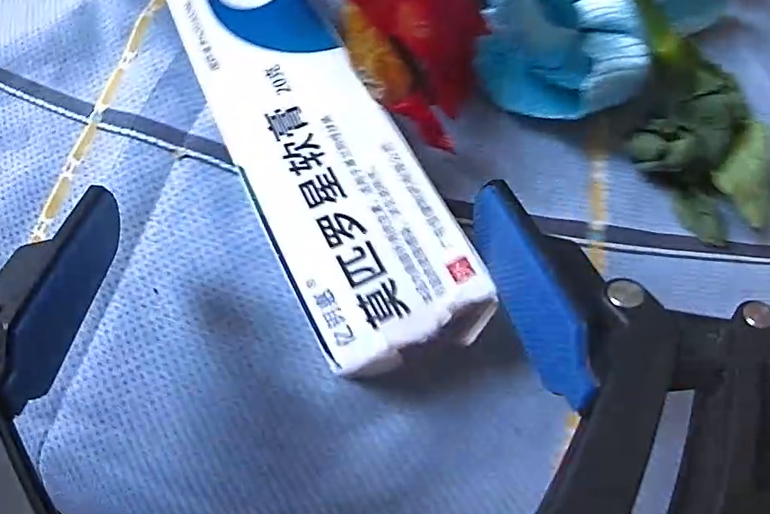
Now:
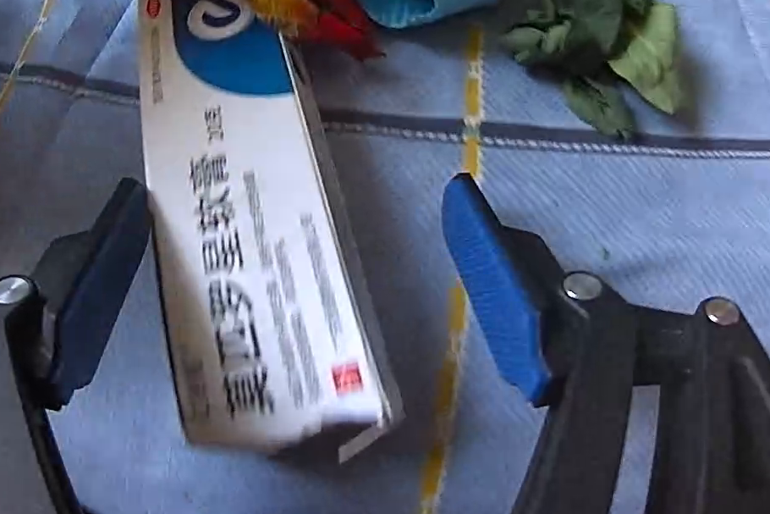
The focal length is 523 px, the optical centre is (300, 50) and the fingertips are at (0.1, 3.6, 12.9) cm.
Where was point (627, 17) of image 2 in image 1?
[734, 132]
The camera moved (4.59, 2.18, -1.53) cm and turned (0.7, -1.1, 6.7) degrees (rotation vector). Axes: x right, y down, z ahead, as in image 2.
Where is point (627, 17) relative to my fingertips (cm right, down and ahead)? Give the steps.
Same point in image 1: (734, 132)
Lens distortion: too large to triangulate
Depth by eye ≈ 14.2 cm
Right of the camera ≈ 10.4 cm
Down from the camera ≈ -1.1 cm
Offset = (right, down, depth) - fingertips = (10.4, -1.1, 14.2) - (0.1, 3.6, 12.9) = (10.3, -4.7, 1.3) cm
Between the fingers? no
